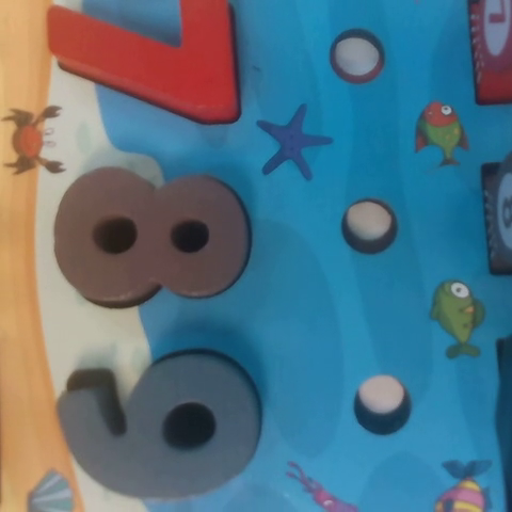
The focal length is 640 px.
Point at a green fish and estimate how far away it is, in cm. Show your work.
Position in the image: (459, 312)
Edges: (458, 282), (458, 355)
Apparent size = 355 - 282 = 73 px
Actual size ≈ 1.6 cm
Distance from the camera = focal length × actual size / apparent size = 640 × 1.6 / 73 = 14.0 cm
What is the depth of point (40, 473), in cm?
13.3
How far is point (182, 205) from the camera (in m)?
0.133
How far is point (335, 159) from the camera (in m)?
0.142
